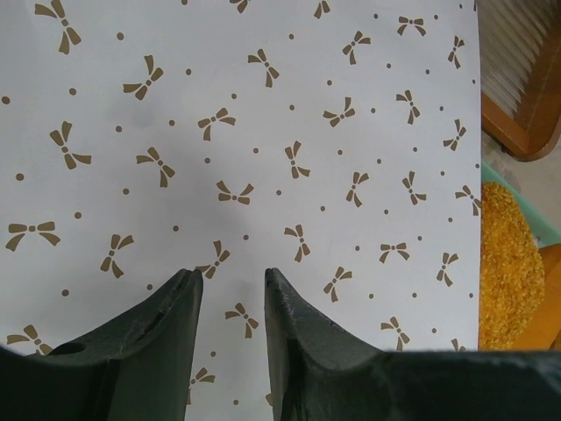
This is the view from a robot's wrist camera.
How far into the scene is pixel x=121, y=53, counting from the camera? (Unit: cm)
Its depth is about 14.2cm.

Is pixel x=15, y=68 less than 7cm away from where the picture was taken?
Nope

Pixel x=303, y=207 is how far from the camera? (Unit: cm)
That's 18.5cm.

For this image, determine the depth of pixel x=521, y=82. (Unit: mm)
It's roughly 376mm from the lens.

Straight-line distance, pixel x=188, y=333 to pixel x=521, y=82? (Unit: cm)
Roughly 39.9cm.

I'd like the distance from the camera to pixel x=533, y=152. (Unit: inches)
Somewhere near 13.9in.

